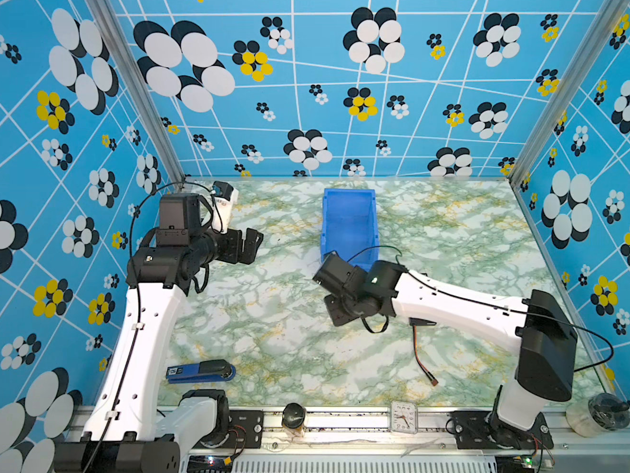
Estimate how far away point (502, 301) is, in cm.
47.7
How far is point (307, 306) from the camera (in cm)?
93.1
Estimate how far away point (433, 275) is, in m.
0.992
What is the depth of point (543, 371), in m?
0.443
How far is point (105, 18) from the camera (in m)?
0.827
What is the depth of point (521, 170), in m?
1.192
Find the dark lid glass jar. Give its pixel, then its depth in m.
(294, 415), 0.683 m
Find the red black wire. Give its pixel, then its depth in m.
(430, 377), 0.816 m
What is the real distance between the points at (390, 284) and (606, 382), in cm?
72.0
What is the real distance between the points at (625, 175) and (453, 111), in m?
0.457
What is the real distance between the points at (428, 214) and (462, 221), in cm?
10.5
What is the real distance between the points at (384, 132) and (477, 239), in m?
0.439
